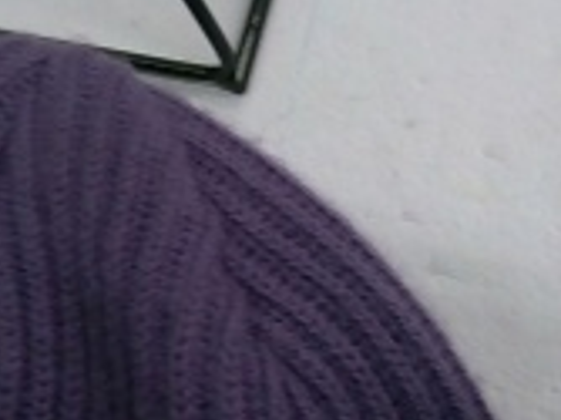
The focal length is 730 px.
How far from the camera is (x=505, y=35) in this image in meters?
0.172

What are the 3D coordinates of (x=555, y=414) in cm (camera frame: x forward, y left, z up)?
(13.2, -4.8, -3.6)

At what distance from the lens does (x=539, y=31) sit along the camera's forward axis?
6.83 inches

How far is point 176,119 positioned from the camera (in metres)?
0.127

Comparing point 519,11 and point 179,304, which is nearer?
point 179,304

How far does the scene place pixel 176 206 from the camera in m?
0.115

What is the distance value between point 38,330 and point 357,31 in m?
0.104

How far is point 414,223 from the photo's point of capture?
148 millimetres

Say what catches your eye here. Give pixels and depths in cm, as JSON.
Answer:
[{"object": "beanie", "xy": [162, 388], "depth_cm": 10.0}]

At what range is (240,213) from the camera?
11.9 cm

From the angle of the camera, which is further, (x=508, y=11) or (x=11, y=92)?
(x=508, y=11)

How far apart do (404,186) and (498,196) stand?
1.9 centimetres

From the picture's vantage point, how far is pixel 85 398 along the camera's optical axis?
0.342 ft

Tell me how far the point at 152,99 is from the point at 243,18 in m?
0.050

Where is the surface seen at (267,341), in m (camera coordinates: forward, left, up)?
(0.108, 0.002, -0.019)

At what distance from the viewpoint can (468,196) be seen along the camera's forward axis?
0.152 metres

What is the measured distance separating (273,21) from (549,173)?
0.068 meters

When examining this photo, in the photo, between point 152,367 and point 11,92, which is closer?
point 152,367
